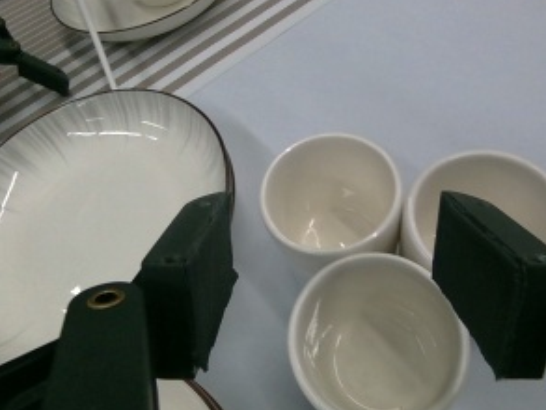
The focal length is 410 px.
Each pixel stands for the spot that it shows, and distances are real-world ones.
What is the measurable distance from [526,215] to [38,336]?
25.2cm

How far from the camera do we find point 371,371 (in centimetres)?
18.6

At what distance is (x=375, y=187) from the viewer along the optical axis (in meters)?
0.190

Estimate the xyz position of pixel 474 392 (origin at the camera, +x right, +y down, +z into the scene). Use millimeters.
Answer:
(94, 87, 183)

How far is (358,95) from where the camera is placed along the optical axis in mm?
286

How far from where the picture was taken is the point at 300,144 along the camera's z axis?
190mm

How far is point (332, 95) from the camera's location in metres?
0.292

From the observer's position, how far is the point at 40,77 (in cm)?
34.2

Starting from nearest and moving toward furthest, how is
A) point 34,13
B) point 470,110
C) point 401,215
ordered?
point 401,215
point 470,110
point 34,13

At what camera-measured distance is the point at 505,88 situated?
262 millimetres

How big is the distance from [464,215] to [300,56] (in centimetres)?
26.4

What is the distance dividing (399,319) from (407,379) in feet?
0.086

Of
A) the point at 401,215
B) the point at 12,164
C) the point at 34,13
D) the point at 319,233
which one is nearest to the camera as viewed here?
the point at 401,215

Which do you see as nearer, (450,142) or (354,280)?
(354,280)

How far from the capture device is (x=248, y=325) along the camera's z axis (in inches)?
8.77

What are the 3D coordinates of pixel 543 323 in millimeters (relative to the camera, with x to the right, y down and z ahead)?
(47, 21, 68)

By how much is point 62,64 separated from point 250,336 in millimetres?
315

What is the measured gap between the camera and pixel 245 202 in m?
0.263

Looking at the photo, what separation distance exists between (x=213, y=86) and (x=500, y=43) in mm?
218

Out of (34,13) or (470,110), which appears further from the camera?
(34,13)

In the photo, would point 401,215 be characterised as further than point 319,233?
No

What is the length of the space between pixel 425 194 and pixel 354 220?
0.063m

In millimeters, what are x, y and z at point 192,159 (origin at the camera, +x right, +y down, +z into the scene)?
(-50, -29, 262)
